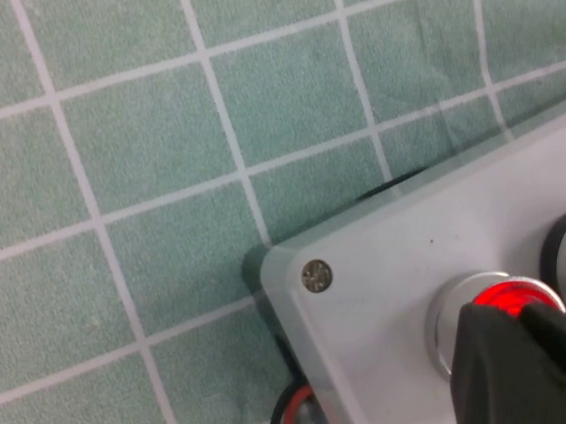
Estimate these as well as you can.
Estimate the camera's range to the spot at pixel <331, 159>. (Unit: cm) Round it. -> Along the camera's viewing axis, the spot at pixel <331, 159> is 19 centimeters out.
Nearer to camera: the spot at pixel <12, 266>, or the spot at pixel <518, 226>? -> The nearer to the camera, of the spot at pixel <12, 266> and the spot at pixel <518, 226>, is the spot at pixel <518, 226>.
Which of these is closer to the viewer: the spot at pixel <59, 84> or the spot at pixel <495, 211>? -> Checking the spot at pixel <59, 84> against the spot at pixel <495, 211>, the one with less depth is the spot at pixel <495, 211>.
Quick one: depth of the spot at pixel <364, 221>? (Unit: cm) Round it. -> The spot at pixel <364, 221> is at a depth of 13 centimeters.
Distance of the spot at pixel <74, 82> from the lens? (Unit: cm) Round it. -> The distance between the lens and the spot at pixel <74, 82> is 18 centimeters.
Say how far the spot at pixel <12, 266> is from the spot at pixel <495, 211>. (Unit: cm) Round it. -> The segment joining the spot at pixel <12, 266> and the spot at pixel <495, 211> has a length of 13 centimeters.
